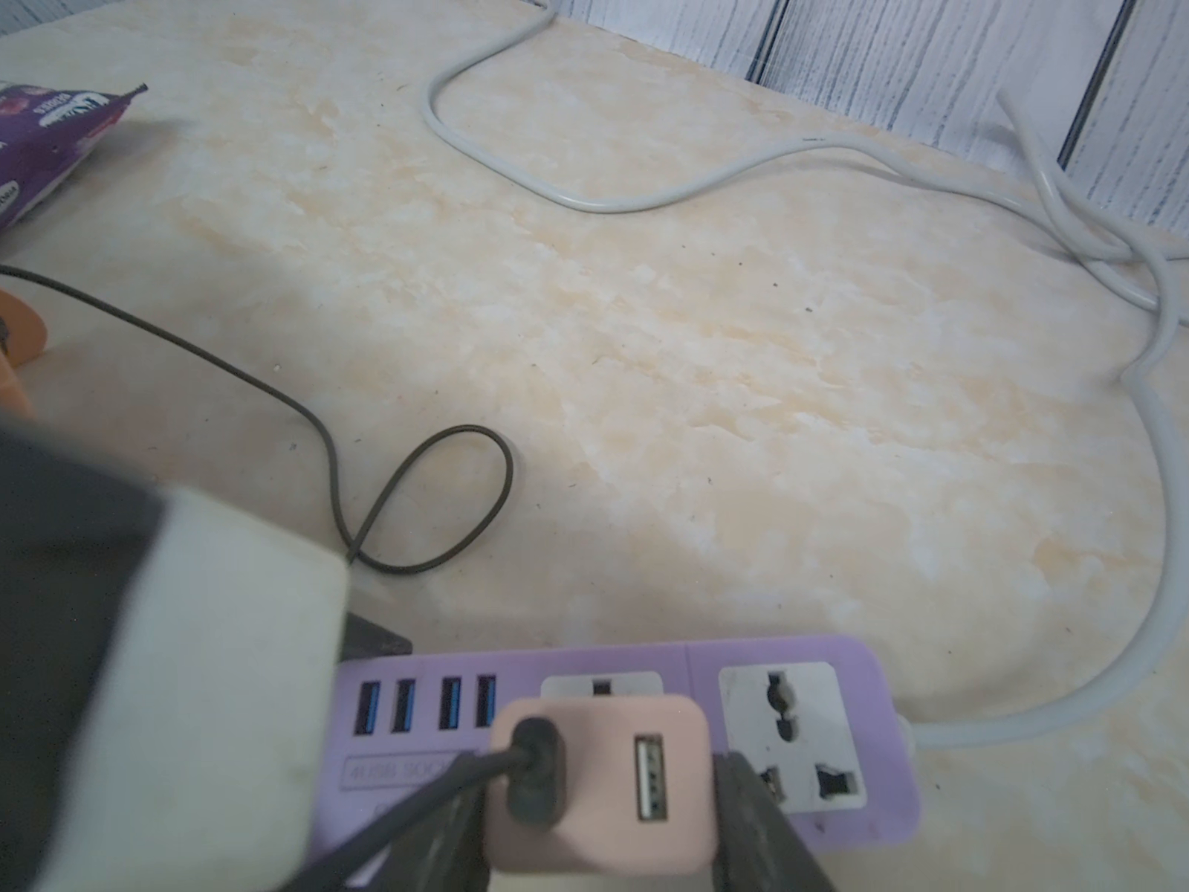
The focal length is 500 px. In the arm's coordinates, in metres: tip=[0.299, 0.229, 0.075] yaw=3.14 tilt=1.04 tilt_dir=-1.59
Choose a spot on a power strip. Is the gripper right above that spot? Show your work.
Power strip: pixel (796, 704)
Spot straight below the gripper: (601, 751)
Offset right in the image ~ 0.050 m
Offset up in the image ~ 0.012 m
Image right, in the arm's axes = (cos(yaw), sin(yaw)) = (cos(3.14), sin(3.14)) = (-1.000, 0.002)
Image up, in the arm's axes = (-sin(yaw), cos(yaw)) = (-0.002, -1.000)
Move = offset right * image right + offset up * image up = 0.050 * (-1.000, 0.002) + 0.012 * (-0.002, -1.000) = (-0.050, -0.012) m
Target = tip + move = (0.299, 0.229) + (-0.050, -0.012) = (0.249, 0.217) m
Distance to move = sqrt((-0.050)**2 + (-0.012)**2) = 0.051 m
Lined up (within 0.02 m)? 0.051 >= 0.02, so no
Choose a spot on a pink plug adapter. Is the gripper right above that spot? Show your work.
Pink plug adapter: pixel (637, 819)
Spot straight below the gripper: (601, 751)
Offset right in the image ~ 0.005 m
Offset up in the image ~ -0.010 m
Image right, in the arm's axes = (cos(yaw), sin(yaw)) = (cos(3.14), sin(3.14)) = (-1.000, 0.002)
Image up, in the arm's axes = (-sin(yaw), cos(yaw)) = (-0.002, -1.000)
Move = offset right * image right + offset up * image up = 0.005 * (-1.000, 0.002) + (-0.010) * (-0.002, -1.000) = (-0.005, 0.010) m
Target = tip + move = (0.299, 0.229) + (-0.005, 0.010) = (0.294, 0.239) m
Distance to move = sqrt((-0.005)**2 + 0.010**2) = 0.011 m
Lined up (within 0.02 m)? 0.011 < 0.02, so yes
